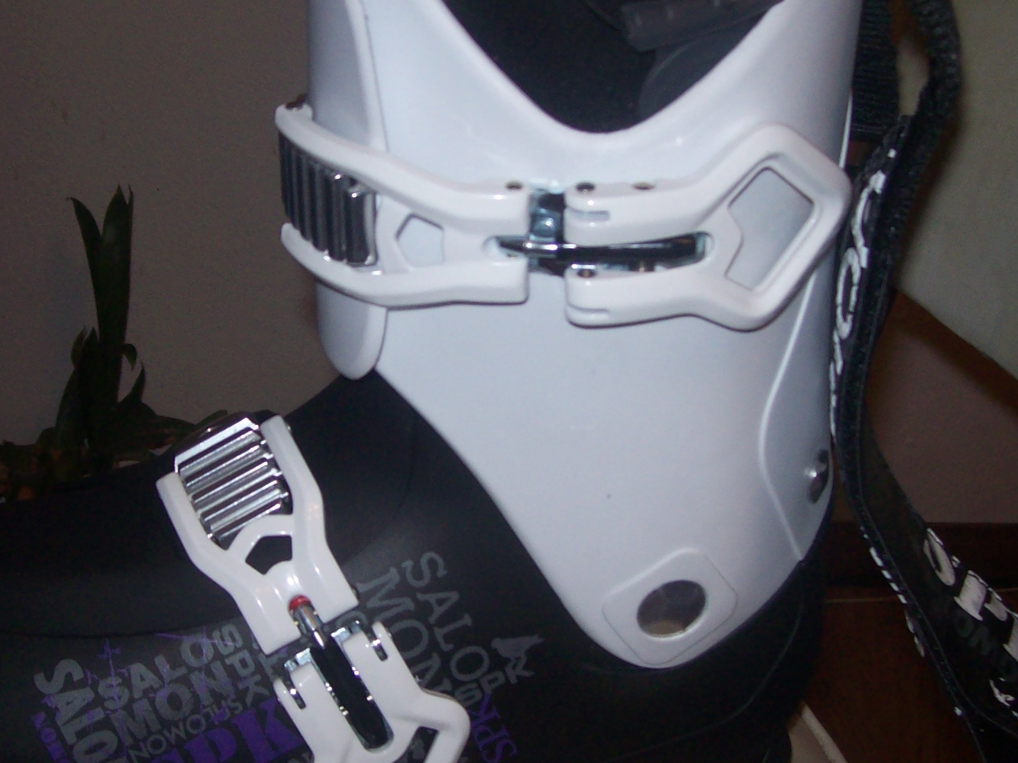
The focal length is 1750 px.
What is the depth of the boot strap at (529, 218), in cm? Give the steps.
Opposite edges: (283, 228), (825, 250)
True size ≈ 13.8 cm
Size in the image = √((825 − 283)² + (250 − 228)²) = 542 px
Distance from the camera = focal length × true size / size in the image = 1750 × 13.8 / 542 = 44.6 cm
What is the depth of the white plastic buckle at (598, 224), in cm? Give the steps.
Opposite edges: (286, 223), (830, 245)
True size ≈ 13.8 cm
Size in the image = √((830 − 286)² + (245 − 223)²) = 544 px
Distance from the camera = focal length × true size / size in the image = 1750 × 13.8 / 544 = 44.4 cm
